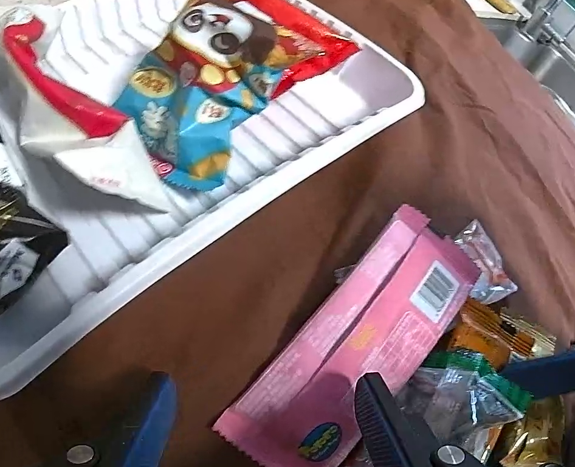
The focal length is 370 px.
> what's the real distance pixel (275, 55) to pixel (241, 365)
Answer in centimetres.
14.2 cm.
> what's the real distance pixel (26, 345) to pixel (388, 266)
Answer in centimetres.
15.9 cm.
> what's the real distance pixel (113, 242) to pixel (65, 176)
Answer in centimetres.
4.9 cm.
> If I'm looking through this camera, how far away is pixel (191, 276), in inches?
6.6 in.
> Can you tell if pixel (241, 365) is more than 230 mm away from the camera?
No.
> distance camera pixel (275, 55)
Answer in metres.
0.164 m.
